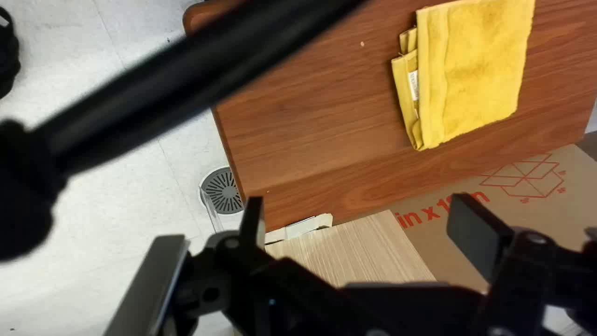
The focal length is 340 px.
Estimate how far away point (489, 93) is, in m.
0.497
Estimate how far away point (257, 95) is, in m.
0.420
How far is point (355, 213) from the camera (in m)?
0.585
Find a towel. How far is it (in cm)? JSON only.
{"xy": [473, 31], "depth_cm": 43.9}
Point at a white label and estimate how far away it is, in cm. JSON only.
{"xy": [413, 75], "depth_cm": 44.5}
